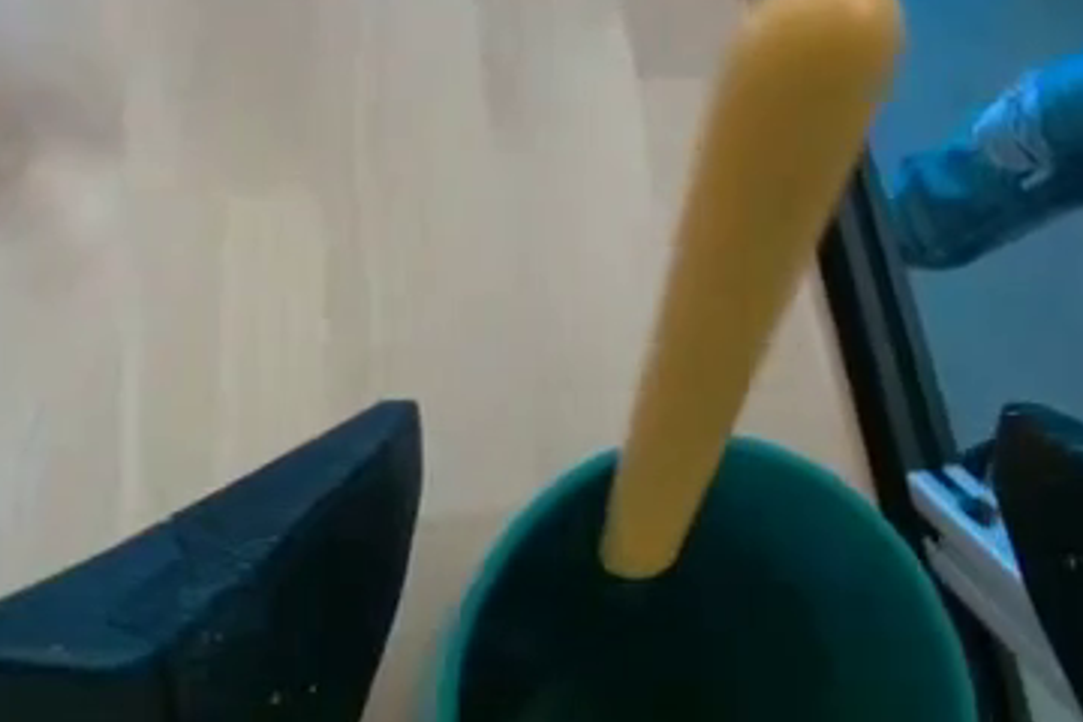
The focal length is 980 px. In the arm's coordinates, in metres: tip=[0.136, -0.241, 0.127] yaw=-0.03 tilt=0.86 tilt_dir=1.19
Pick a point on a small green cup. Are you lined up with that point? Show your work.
Small green cup: at (816, 615)
Spot straight below the gripper: (590, 505)
Error right in the picture ≈ 0.043 m
Error up in the picture ≈ -0.013 m
Picture right, in the arm's axes = (cos(yaw), sin(yaw)) = (cos(-0.03), sin(-0.03)) = (1.000, -0.030)
Picture up, in the arm's axes = (-sin(yaw), cos(yaw)) = (0.030, 1.000)
Move = error right × picture right + error up × picture up = 0.043 × (1.000, -0.030) + (-0.013) × (0.030, 1.000) = (0.043, -0.014) m
New position = tip + move = (0.136, -0.241) + (0.043, -0.014) = (0.179, -0.255) m
Distance to move = √(0.043² + (-0.014)²) = 0.045 m
Lined up (within 0.02 m)? 0.045 ≥ 0.02, so no
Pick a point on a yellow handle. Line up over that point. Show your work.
Yellow handle: at (822, 31)
Spot straight below the gripper: (590, 505)
Error right in the picture ≈ -0.008 m (as if seen from straight overhead; perspective puts the point's pixel right of the landing spot)
Error up in the picture ≈ 0.025 m
Picture right, in the arm's axes = (cos(yaw), sin(yaw)) = (cos(-0.03), sin(-0.03)) = (1.000, -0.030)
Picture up, in the arm's axes = (-sin(yaw), cos(yaw)) = (0.030, 1.000)
Move = error right × picture right + error up × picture up = -0.008 × (1.000, -0.030) + 0.025 × (0.030, 1.000) = (-0.007, 0.025) m
New position = tip + move = (0.136, -0.241) + (-0.007, 0.025) = (0.129, -0.216) m
Distance to move = √((-0.007)² + 0.025²) = 0.026 m
Lined up already (within 0.02 m)? 0.026 ≥ 0.02, so no
